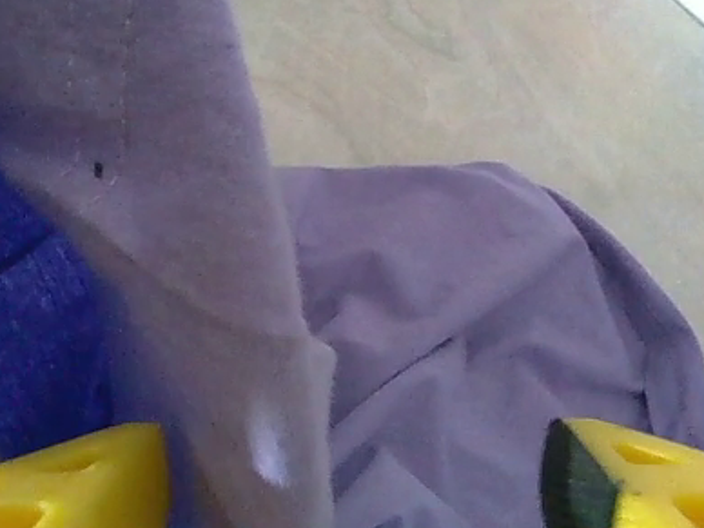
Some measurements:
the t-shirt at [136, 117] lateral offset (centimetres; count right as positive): -2
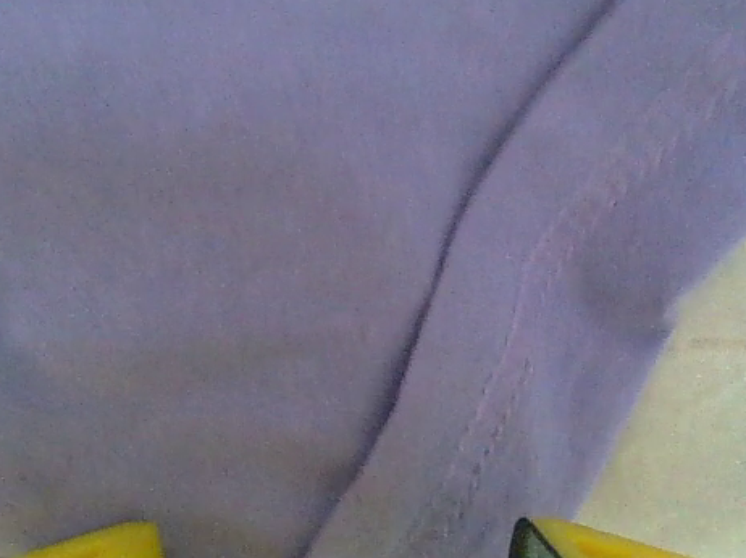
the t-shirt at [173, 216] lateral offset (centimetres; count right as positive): -2
